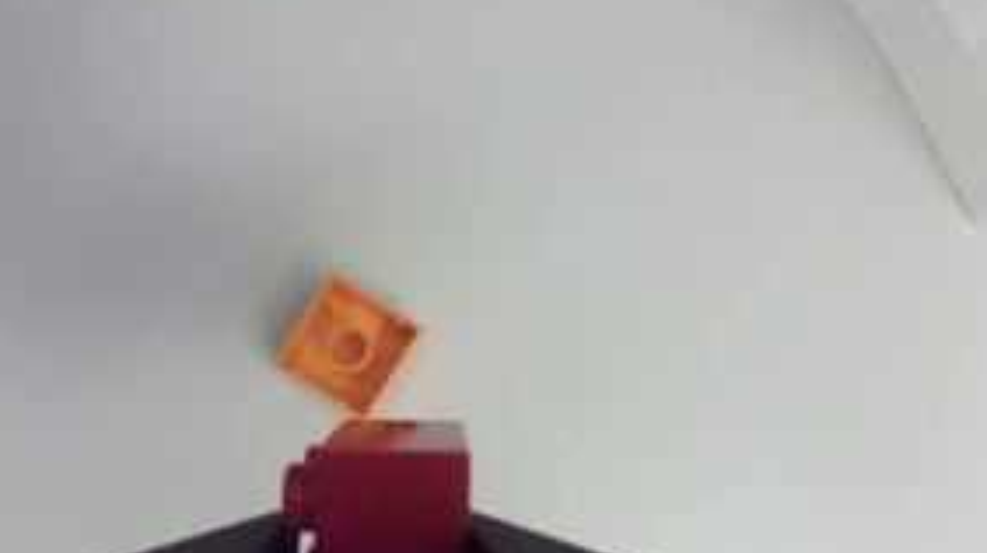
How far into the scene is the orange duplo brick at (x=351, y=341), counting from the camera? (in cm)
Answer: 22.9
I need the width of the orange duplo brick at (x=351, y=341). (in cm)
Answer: 3.0
